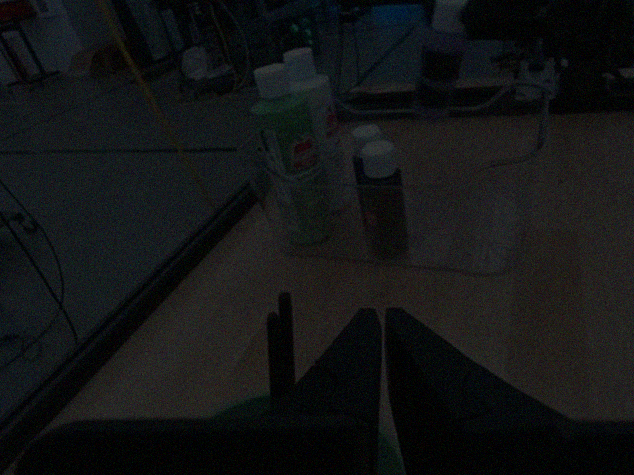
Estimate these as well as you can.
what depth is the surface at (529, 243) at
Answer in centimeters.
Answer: It's about 37.7 centimetres away.
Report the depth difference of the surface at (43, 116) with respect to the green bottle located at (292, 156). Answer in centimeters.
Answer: It's 406.3 centimetres deeper.
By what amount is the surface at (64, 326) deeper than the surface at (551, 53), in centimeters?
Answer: By about 116.9 centimetres.
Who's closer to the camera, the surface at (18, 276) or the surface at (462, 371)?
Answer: The surface at (462, 371) is nearer.
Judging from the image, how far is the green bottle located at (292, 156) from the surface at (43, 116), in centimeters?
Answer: Around 497.4 centimetres, point to point.
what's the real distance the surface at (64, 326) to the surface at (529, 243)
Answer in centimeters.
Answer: About 185.5 centimetres.
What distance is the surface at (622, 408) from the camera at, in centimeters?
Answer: Somewhere near 24.2 centimetres.
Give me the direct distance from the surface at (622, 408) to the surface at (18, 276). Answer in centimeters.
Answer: roughly 251.8 centimetres
